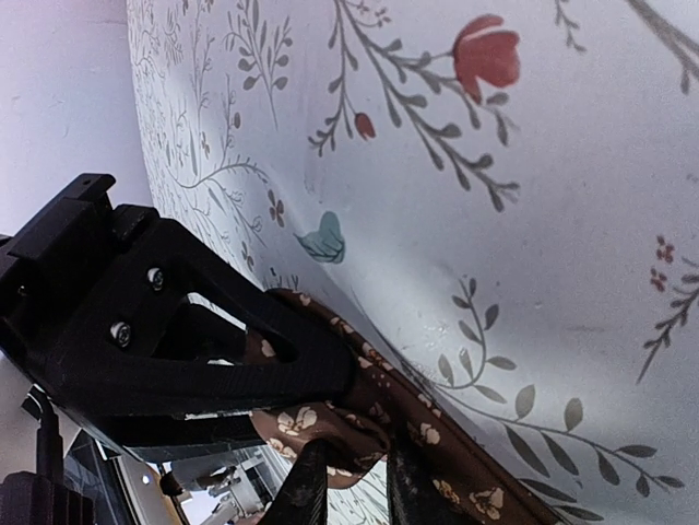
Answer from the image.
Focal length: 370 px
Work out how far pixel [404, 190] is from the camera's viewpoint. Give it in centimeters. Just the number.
6.7
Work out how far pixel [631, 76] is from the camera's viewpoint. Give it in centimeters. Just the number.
2.9
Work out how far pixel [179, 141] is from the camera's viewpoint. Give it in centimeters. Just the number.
23.0
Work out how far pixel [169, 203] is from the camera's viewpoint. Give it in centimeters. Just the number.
37.3
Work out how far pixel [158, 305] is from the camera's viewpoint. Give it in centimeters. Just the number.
10.5
